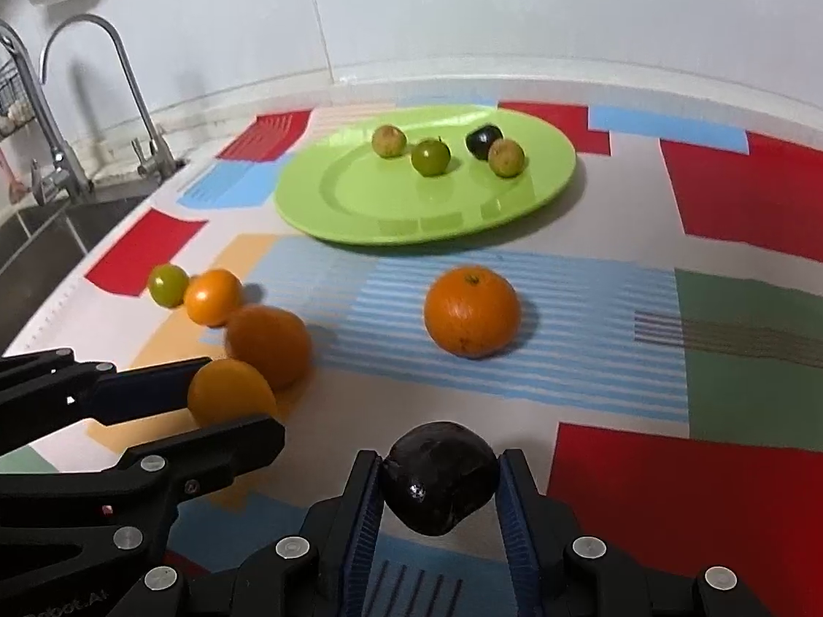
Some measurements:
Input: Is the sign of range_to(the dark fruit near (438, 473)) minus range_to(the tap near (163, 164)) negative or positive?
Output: negative
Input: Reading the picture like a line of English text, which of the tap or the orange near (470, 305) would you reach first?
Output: the tap
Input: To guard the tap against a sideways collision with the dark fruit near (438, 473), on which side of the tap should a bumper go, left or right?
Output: right
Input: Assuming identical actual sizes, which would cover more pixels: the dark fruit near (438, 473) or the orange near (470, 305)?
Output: the dark fruit
